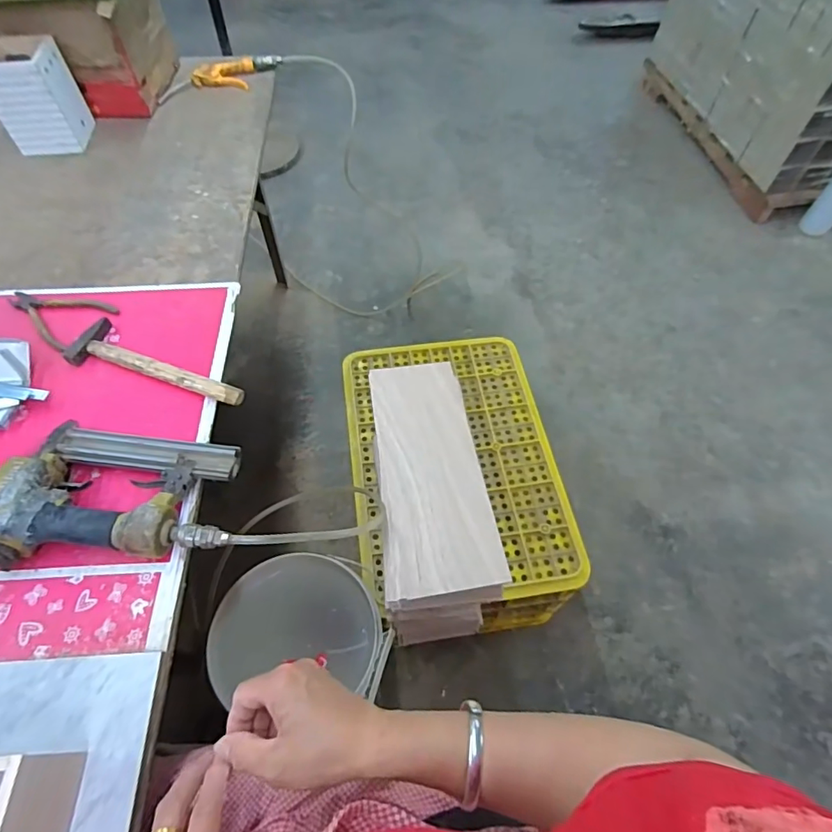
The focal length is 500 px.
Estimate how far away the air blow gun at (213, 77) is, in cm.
105.8
